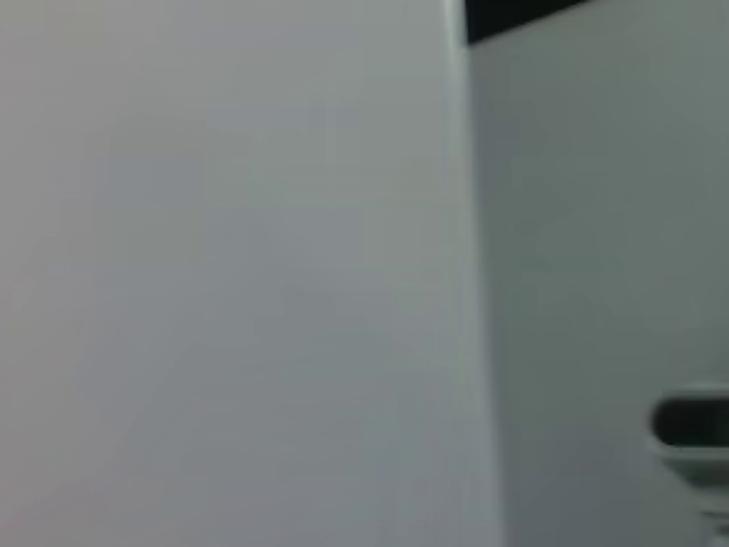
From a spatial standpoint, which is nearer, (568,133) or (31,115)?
(31,115)

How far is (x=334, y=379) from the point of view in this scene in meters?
0.843

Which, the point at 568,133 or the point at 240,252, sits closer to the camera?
the point at 240,252

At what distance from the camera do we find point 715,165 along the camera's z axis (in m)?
1.275

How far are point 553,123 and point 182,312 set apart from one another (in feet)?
1.882

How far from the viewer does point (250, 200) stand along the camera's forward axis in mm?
837

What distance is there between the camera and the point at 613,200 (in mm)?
1300

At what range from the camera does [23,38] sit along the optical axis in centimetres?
86.4

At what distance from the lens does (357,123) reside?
0.839 meters

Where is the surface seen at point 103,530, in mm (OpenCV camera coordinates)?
(-141, 141, 845)

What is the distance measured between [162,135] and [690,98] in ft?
1.961

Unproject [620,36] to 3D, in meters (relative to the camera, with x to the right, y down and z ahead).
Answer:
(0.227, -0.211, 1.330)

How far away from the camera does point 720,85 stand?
1.286 metres

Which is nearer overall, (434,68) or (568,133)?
(434,68)

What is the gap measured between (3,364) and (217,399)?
119 mm

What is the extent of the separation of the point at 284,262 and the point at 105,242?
97 mm

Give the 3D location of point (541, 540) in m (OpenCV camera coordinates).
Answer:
(0.146, 0.223, 1.249)

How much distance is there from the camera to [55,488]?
0.853 m

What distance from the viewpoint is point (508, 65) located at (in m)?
1.366

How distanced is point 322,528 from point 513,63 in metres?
0.651

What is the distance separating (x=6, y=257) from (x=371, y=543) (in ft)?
0.825
